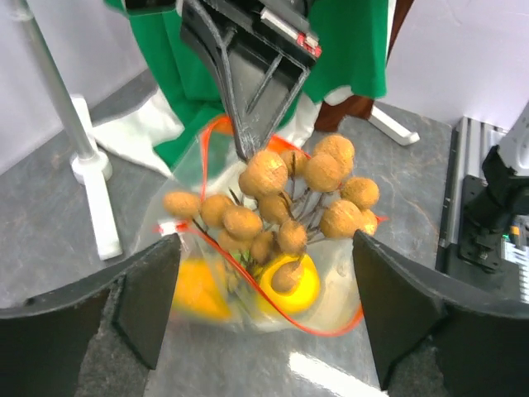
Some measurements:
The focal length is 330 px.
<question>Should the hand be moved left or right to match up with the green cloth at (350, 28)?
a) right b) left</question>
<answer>a) right</answer>
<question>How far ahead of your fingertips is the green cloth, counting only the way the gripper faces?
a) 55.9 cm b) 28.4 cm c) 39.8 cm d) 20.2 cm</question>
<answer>b) 28.4 cm</answer>
